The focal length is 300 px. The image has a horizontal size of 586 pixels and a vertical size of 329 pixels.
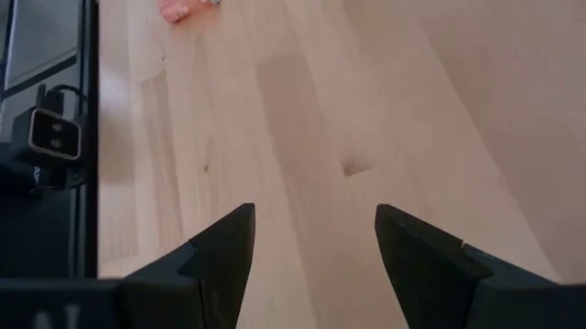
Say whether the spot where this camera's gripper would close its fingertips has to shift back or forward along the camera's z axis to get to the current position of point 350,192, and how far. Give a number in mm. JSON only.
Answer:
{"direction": "forward", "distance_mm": 104}

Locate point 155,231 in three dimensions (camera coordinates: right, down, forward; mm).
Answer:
(-118, 59, 255)

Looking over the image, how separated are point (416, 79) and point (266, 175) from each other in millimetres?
136

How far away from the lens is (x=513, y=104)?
19.7cm

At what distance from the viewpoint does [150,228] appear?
25.7 cm

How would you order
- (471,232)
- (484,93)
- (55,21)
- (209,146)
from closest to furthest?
1. (471,232)
2. (484,93)
3. (209,146)
4. (55,21)

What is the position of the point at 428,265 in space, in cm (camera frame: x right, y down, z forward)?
(3.4, 2.5, 7.4)

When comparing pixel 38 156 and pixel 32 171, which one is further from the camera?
pixel 32 171

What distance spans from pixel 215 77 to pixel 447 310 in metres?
0.271

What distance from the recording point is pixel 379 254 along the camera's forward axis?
195 mm

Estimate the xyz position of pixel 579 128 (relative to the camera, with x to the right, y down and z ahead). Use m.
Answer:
(0.178, -0.022, 0.182)

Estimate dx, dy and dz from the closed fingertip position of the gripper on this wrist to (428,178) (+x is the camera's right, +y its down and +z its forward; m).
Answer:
(0.082, -0.008, 0.091)

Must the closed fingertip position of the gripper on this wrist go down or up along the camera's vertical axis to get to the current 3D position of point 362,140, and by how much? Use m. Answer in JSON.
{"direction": "up", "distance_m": 0.036}

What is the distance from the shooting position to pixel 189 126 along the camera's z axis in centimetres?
27.8

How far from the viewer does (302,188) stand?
0.225 meters

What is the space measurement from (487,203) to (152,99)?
0.306 meters

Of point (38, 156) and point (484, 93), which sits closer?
point (484, 93)

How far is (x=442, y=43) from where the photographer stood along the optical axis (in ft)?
0.740

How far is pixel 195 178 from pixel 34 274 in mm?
184

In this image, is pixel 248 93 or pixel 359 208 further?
pixel 248 93

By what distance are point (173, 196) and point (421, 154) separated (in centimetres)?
20.4

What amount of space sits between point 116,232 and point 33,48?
2447 mm

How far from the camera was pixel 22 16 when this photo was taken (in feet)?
7.018

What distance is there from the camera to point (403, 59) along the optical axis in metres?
0.231

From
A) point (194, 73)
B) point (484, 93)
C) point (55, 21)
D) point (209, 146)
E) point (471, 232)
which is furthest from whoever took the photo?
point (55, 21)

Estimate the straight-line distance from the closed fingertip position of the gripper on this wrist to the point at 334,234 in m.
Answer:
0.106

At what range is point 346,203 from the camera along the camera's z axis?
8.34 inches
